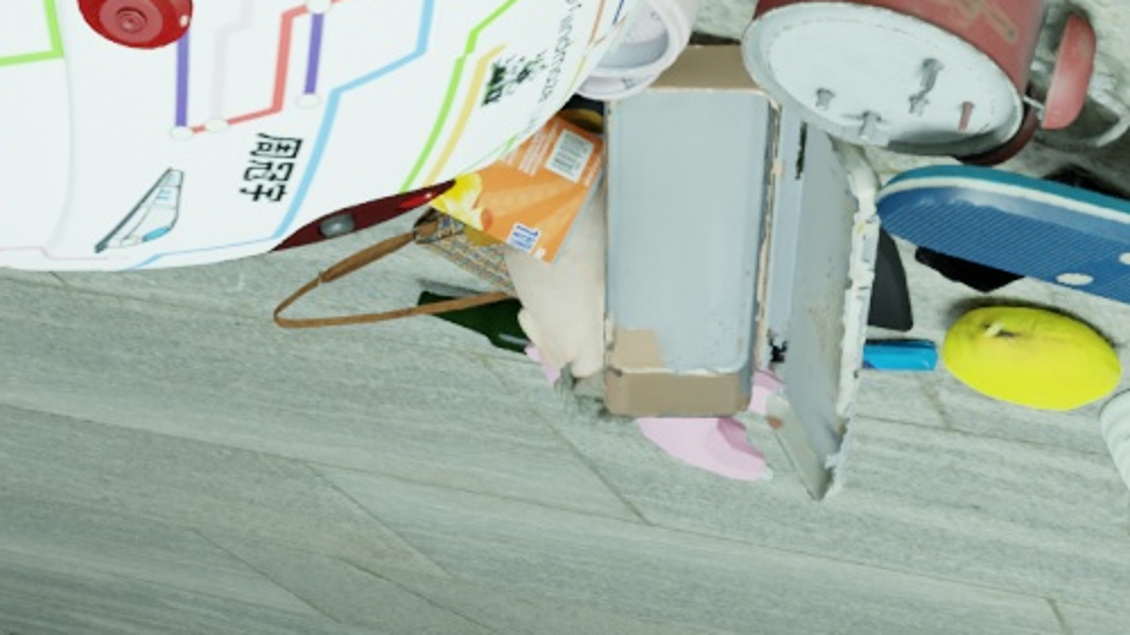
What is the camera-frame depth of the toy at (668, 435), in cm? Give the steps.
Edge pixels: (527, 354), (777, 385)
True size across the view ≈ 14.2 cm
Size in pixels = √((777 − 527)² + (385 − 354)²) = 252 px
Focal length ≈ 2070 px
Distance = focal length × true size / size in pixels = 2070 × 14.2 / 252 = 116.6 cm
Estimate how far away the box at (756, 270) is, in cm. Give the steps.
Edge pixels: (693, 46), (822, 496)
True size across the view ≈ 20.9 cm
Size in pixels = √((822 − 693)² + (496 − 46)²) = 468 px
Distance = focal length × true size / size in pixels = 2070 × 20.9 / 468 = 92.4 cm
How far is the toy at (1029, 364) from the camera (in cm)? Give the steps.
Edge pixels: (945, 336), (1120, 376)
True size across the view ≈ 9.3 cm
Size in pixels = √((1120 − 945)² + (376 − 336)²) = 180 px
Distance = focal length × true size / size in pixels = 2070 × 9.3 / 180 = 107.0 cm
